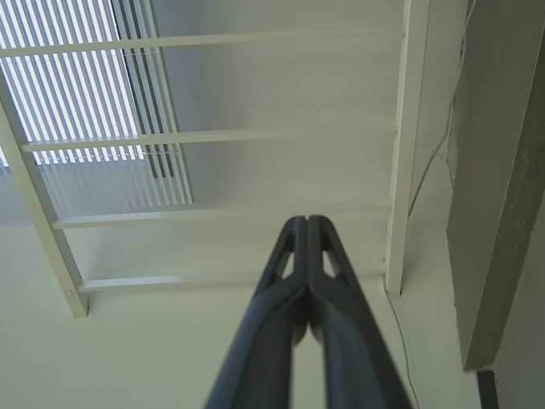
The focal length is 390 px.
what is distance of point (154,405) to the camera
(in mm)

1001mm

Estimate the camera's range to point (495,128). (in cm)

76.1cm

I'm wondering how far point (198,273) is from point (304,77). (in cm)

58.1cm

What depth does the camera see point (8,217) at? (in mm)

1194mm

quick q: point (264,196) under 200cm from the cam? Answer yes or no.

Yes

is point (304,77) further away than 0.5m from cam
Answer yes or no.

Yes

